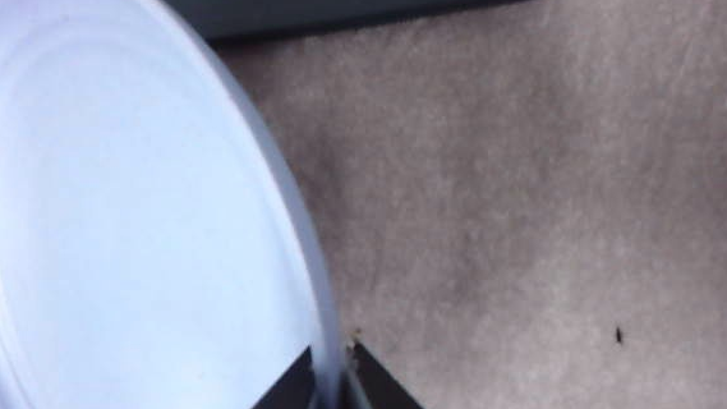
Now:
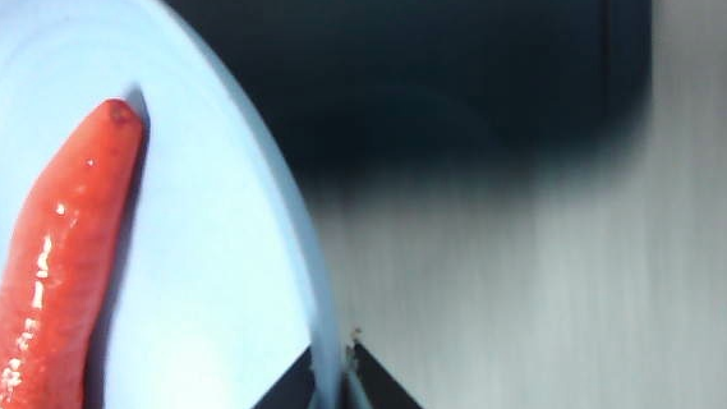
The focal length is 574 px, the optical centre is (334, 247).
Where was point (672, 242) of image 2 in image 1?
[607, 31]
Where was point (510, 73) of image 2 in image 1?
out of view
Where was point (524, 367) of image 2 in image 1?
[478, 157]
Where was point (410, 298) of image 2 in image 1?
[380, 107]
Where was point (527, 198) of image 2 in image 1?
[487, 6]
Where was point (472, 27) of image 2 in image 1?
out of view
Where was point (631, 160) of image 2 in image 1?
out of view
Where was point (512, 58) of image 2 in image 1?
out of view
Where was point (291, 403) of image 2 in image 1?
on the gripper
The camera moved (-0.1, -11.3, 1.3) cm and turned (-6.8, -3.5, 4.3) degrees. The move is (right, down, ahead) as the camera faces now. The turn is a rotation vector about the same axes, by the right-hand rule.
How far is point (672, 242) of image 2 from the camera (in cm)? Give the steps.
Match in image 1: (607, 31)
Lens distortion: small
Corrected for the turn = (607, 31) rotated by (6.8, 3.5, -4.3) degrees = (647, -83)
Shift in y = -83 - 242 = -325 px
Pixels from centre = -83 - 247 = -330 px
Depth = (focal length · move down - pixels from centre · move ahead) / shift = (574 · (-11.3) - (-330) · 1.3) / (-325) = (-6486.2 - (-429)) / (-325) = -6057.2 / (-325) = 18.6 cm
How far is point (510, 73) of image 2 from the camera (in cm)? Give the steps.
Match in image 1: out of view, so can't triangulate
Estimated depth ≈ 20.1 cm
